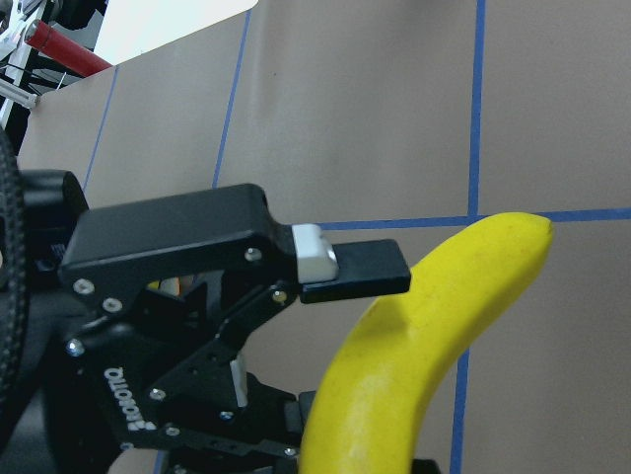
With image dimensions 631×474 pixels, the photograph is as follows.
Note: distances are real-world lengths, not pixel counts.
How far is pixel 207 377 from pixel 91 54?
1213mm

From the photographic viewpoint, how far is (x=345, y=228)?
1.800ft

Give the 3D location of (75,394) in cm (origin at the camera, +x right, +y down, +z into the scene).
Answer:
(-9.0, 6.0, 17.1)

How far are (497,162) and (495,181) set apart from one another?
20 mm

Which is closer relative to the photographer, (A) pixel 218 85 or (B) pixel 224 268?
(B) pixel 224 268

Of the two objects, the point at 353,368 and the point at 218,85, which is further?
the point at 218,85

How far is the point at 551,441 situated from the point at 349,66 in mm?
490

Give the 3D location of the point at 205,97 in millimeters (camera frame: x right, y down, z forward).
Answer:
(-191, -240, 790)

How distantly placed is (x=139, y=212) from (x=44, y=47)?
117.9 centimetres

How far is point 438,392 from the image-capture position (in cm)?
43.6

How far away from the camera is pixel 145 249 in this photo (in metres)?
0.139

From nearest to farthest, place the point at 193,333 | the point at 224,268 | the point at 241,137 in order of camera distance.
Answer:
1. the point at 224,268
2. the point at 193,333
3. the point at 241,137

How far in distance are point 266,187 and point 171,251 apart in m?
0.512

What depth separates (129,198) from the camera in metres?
0.841

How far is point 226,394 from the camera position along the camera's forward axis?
0.183 metres

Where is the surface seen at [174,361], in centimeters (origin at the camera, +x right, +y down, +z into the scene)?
(-5.3, 4.7, 16.9)

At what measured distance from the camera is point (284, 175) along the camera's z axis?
63.1 cm

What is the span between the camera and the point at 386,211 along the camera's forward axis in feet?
1.714

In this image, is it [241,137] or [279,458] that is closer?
[279,458]

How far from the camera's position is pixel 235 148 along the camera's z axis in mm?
707

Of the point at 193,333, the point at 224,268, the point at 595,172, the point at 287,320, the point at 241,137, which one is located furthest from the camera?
the point at 241,137

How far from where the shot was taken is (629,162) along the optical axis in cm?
39.7

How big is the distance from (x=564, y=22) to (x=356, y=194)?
0.280m
